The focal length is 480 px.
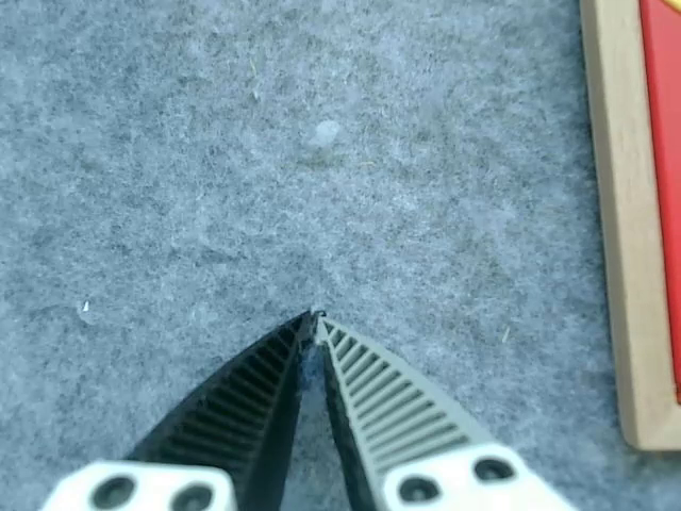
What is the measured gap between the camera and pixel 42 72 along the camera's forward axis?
15.0cm

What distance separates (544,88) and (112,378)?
0.146 meters

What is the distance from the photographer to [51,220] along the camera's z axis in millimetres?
147

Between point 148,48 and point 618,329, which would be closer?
point 618,329

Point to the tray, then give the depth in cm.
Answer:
(616, 213), 11.8 cm

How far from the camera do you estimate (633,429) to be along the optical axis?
11.5cm

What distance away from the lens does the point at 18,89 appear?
0.494 ft

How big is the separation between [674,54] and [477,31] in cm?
4.8

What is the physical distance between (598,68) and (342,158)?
69 millimetres

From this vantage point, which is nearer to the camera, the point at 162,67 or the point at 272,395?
the point at 272,395

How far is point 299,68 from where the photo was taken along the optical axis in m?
0.138

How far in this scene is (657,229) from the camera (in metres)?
0.115

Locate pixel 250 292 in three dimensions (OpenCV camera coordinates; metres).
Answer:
(-0.025, 0.010, 0.137)

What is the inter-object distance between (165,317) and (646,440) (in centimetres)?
12.8

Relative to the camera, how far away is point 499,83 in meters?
0.131

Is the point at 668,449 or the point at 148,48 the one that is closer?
the point at 668,449

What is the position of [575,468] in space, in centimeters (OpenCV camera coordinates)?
(6.1, 5.4, 12.4)

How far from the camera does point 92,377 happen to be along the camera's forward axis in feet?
0.469
